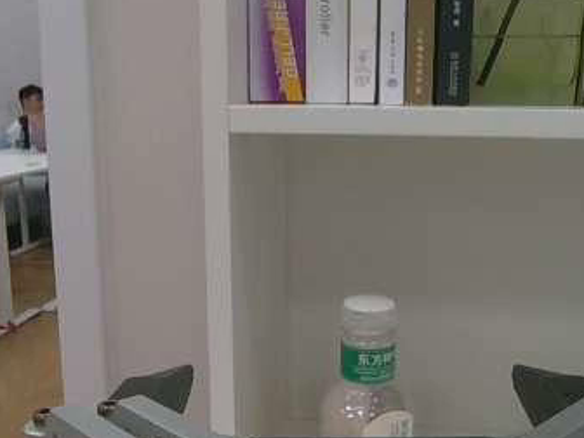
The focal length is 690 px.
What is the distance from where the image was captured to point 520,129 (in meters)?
0.427

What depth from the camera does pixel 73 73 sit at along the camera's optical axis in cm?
72.0

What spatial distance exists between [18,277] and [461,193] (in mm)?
3750

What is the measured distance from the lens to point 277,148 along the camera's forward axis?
647mm

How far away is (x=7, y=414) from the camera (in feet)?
7.771

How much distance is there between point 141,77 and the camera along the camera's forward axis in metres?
0.719

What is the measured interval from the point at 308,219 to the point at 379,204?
7.5 cm

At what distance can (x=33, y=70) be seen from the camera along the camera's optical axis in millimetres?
5431

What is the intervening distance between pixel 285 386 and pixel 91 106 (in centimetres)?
35.9

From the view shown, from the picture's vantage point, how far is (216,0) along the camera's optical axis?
17.41 inches

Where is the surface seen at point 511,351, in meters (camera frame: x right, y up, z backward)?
(0.227, -0.138, -0.697)

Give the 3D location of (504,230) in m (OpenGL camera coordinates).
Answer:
(0.213, -0.011, -0.676)

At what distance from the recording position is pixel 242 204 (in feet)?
1.649

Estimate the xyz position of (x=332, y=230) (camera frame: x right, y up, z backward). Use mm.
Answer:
(43, -12, -705)

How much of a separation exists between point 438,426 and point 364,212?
24.4 centimetres

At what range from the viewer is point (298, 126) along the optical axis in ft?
1.468

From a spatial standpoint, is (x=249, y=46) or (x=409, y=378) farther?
(x=409, y=378)

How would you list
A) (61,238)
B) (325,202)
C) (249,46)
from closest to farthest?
(249,46)
(325,202)
(61,238)

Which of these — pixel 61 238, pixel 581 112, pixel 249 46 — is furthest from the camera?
pixel 61 238

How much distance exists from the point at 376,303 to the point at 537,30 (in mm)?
244

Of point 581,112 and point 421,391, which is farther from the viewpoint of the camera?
point 421,391

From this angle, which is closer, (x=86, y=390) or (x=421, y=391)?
(x=421, y=391)

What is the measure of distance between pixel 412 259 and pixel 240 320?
0.248 meters
